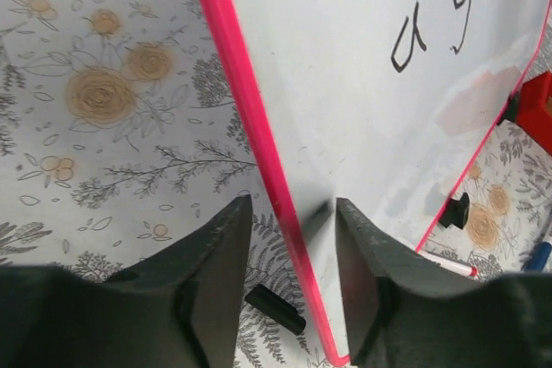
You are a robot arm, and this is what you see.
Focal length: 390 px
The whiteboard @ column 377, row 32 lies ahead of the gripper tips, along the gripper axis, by 4.0 centimetres.
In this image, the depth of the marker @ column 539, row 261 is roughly 35.5 centimetres.
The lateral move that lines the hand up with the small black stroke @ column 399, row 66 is 4.4 centimetres to the right.
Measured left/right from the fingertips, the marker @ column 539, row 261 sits 22.7 centimetres to the right.
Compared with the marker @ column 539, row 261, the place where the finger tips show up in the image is higher.
